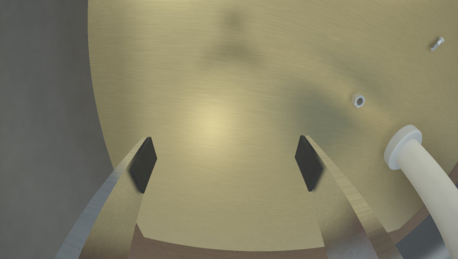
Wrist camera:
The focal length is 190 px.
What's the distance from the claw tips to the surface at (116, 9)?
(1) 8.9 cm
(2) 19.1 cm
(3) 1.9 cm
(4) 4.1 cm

(2)

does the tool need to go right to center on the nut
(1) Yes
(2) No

(1)

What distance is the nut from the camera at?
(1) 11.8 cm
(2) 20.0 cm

(2)

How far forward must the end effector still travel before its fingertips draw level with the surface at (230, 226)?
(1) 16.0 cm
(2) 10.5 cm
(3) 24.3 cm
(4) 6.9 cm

(2)

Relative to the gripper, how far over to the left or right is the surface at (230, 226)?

0.8 cm to the right

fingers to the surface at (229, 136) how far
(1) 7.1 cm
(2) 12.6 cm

(2)

